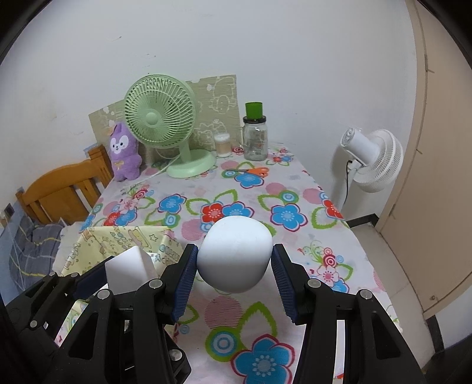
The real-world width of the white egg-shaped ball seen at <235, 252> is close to 4.4 centimeters.
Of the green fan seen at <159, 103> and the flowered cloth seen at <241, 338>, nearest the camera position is the flowered cloth.
